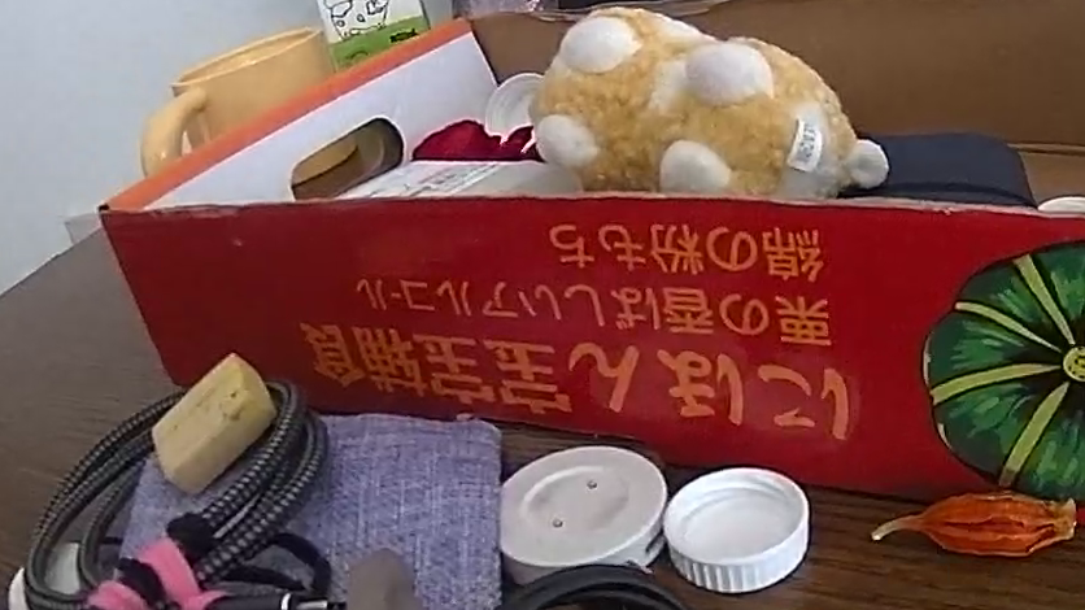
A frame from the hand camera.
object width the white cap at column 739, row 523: 2.9 centimeters
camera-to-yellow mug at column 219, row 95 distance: 47.6 centimeters
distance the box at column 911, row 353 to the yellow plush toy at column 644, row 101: 12.8 centimeters
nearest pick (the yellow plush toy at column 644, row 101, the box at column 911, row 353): the box
